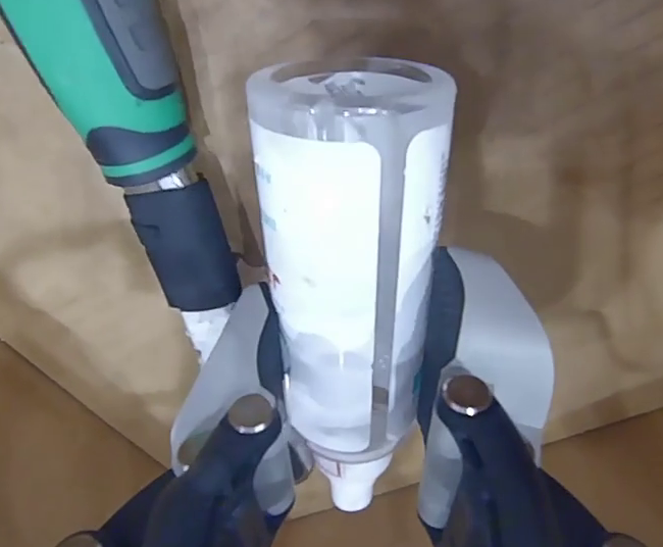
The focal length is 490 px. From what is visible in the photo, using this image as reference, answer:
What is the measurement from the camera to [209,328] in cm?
13.9

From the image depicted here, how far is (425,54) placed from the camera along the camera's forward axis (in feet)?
0.372

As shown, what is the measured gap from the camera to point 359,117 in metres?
0.080

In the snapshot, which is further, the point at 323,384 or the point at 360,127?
the point at 323,384

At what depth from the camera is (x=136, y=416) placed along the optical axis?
0.195 metres

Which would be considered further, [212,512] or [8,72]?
[8,72]

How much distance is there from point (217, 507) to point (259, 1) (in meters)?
0.101

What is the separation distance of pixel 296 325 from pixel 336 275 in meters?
0.016

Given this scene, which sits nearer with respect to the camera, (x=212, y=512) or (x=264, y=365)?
(x=212, y=512)

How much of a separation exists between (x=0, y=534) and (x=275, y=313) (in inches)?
4.63

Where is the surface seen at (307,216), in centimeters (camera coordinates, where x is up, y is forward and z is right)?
(1.0, 9.4, -0.5)

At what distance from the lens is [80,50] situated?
97mm

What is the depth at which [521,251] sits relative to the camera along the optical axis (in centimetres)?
14.3

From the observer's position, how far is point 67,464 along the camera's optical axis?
18.1 centimetres

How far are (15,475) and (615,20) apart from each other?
216mm

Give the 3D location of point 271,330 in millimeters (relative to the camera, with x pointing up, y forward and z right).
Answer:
(-13, 108, -13)

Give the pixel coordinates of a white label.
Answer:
(349,187)

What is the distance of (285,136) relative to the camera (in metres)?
0.086
